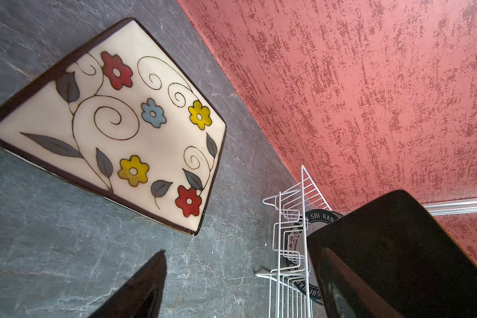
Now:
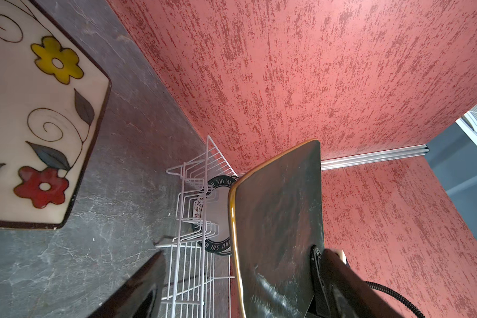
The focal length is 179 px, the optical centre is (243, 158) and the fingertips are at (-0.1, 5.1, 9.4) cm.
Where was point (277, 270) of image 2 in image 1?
out of view
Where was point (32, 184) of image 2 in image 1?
[183, 199]
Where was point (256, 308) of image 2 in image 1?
out of view
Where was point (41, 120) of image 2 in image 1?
[190, 154]
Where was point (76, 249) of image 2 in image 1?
[201, 257]
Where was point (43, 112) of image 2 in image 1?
[191, 149]
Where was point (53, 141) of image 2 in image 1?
[195, 169]
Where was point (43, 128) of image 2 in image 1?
[190, 160]
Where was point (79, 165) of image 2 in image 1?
[207, 187]
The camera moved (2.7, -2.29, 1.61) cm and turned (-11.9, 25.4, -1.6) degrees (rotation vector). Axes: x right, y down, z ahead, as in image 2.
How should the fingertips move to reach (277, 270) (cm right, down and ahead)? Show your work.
In image 1: out of view, so can't triangulate
Estimated depth ≈ 16.9 cm
Right of the camera ≈ 3.3 cm
Down from the camera ≈ 9.9 cm
From the fingertips = (right, down, depth) - fingertips = (3.3, 9.9, 16.9) - (-0.1, 5.1, 9.4) = (3.4, 4.8, 7.5) cm
Between the fingers? no
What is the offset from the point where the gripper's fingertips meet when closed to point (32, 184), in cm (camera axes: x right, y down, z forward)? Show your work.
In image 1: (183, 199)
Lens distortion: small
With the camera's turn undone = (183, 199) rotated by (11.9, -25.4, 1.6) degrees = (73, 164)
Shift in x = 73 - 32 = 41 px
Pixels from centre = 73 - 243 = -170 px
Depth = (focal length · move right - pixels from centre · move ahead) / shift = (179 · 2.7 - (-170) · 1.61) / 41 = (483.3 - (-273.7)) / 41 = 757 / 41 = 18.5 cm
Right of the camera = (x - centre x) · depth / focal length = (32 - 243) · 18.5 / 179 = -21.8 cm
Down from the camera = (y - centre y) · depth / focal length = (184 - 158) · 18.5 / 179 = 2.7 cm
From the fingertips = (right, down, depth) - fingertips = (-21.8, 2.7, 18.5) - (-0.1, 5.1, 9.4) = (-21.7, -2.4, 9.1) cm
Between the fingers? no
